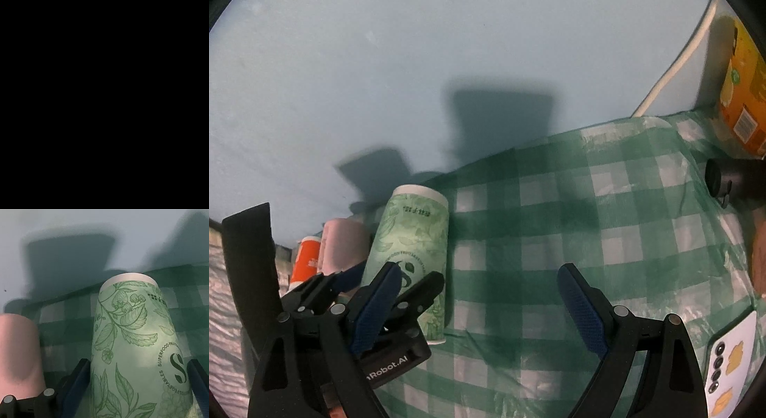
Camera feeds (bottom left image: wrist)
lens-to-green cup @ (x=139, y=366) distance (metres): 0.081
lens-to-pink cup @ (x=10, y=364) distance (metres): 0.110
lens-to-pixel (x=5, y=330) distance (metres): 0.121
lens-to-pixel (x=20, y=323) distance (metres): 0.138
